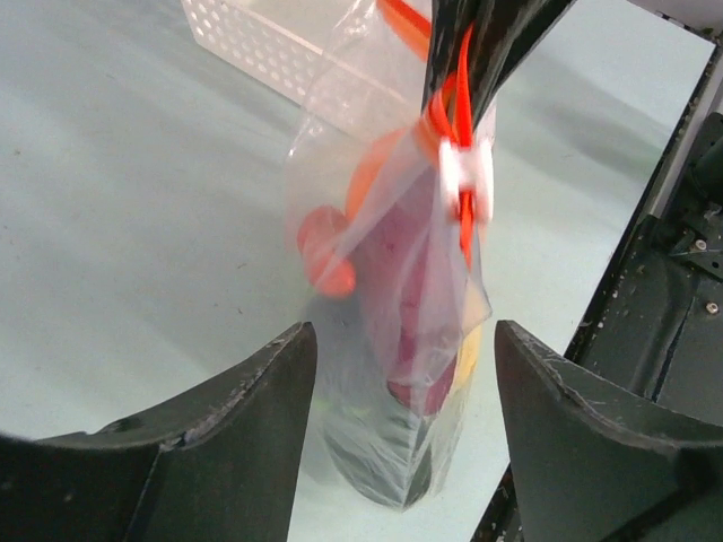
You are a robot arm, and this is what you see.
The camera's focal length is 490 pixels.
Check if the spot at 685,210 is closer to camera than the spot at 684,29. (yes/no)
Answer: Yes.
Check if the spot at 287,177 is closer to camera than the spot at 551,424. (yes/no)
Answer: No.
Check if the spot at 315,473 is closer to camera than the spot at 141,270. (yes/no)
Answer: Yes.
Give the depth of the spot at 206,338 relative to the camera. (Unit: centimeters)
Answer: 35.6 cm.
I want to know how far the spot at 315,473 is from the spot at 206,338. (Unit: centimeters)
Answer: 12.2 cm.
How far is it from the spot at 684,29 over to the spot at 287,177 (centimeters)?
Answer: 51.5 cm.
